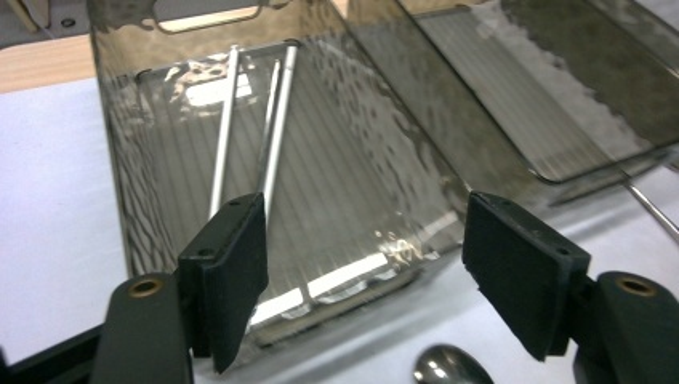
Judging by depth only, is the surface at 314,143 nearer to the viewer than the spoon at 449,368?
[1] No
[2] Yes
[1]
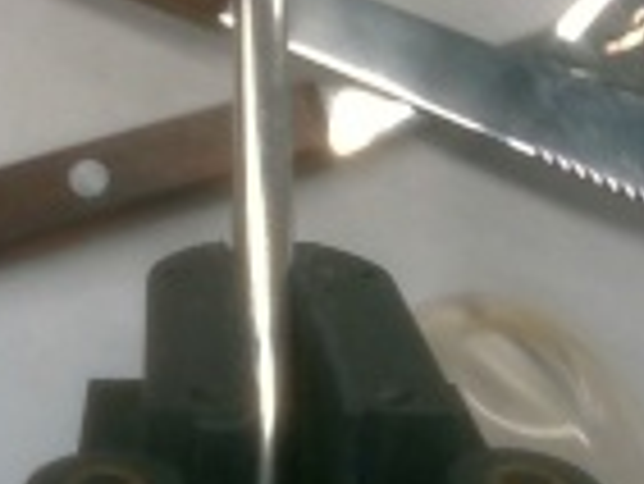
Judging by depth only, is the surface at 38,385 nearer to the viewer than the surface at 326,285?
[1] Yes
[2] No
[2]
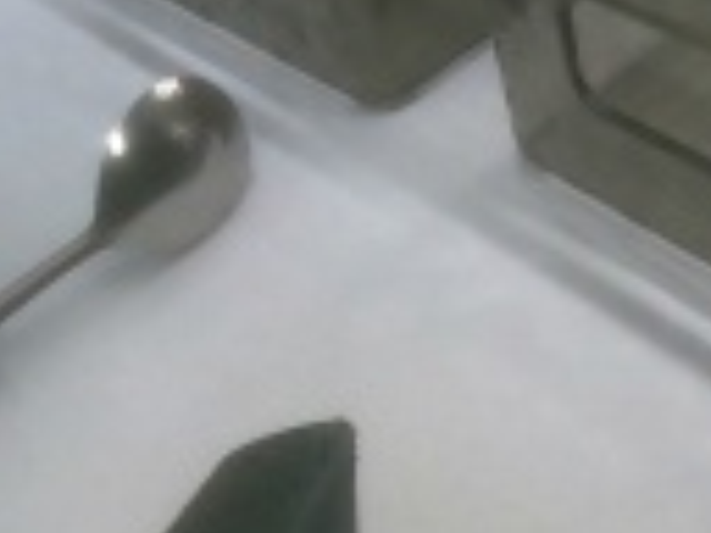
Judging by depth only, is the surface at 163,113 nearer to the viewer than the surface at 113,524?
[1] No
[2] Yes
[1]
